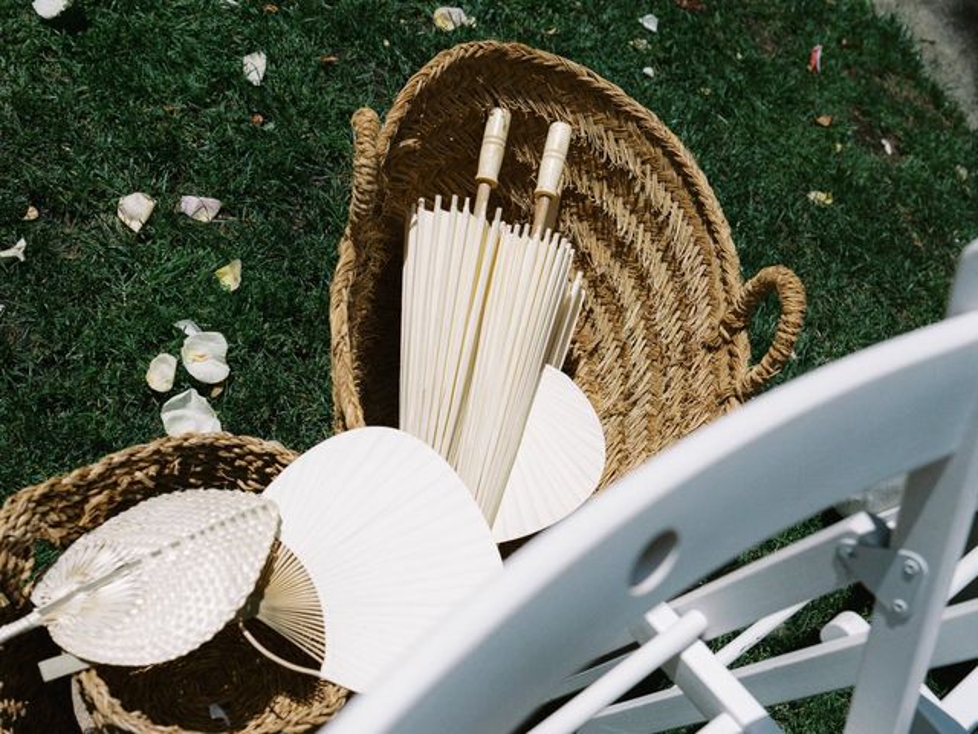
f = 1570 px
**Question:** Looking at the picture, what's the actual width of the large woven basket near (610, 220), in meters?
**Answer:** 0.432m

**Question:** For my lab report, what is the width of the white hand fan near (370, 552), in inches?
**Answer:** 8.9in

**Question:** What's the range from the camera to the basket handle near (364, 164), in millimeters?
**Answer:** 1480mm

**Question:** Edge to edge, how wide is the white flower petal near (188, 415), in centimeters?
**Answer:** 6.2cm

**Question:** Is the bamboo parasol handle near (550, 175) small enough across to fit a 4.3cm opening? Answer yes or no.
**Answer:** Yes

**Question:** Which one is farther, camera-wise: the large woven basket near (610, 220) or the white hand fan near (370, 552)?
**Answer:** The large woven basket

